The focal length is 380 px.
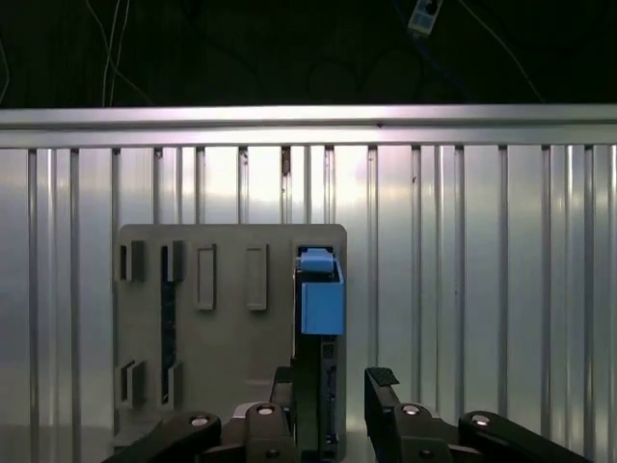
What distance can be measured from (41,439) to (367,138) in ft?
1.369

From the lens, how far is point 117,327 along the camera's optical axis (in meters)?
0.355

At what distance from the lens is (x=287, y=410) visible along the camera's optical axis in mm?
122

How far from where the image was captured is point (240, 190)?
35.6 cm

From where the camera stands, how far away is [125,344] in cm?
35.0

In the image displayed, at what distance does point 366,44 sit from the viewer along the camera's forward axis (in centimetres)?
118.2

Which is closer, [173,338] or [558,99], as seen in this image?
[173,338]

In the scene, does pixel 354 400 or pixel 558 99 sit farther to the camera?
pixel 558 99

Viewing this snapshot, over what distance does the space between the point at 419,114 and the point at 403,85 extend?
92.8 centimetres

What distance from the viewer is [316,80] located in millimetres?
1190

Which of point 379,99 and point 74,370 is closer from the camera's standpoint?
point 74,370

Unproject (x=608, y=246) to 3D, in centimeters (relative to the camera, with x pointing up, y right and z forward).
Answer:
(-0.9, 27.9, 34.8)

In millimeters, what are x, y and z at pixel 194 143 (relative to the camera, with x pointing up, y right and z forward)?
(87, -105, 355)

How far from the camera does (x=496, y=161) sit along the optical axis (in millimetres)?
350

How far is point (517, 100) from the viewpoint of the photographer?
1177mm

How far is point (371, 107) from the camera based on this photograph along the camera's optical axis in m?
0.351

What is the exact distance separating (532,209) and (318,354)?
0.877 ft

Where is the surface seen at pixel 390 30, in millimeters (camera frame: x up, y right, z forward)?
(643, 262, 1179)

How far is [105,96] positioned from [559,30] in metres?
1.441

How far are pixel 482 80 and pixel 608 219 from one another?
98.9 centimetres

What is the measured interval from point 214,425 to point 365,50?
126.4cm
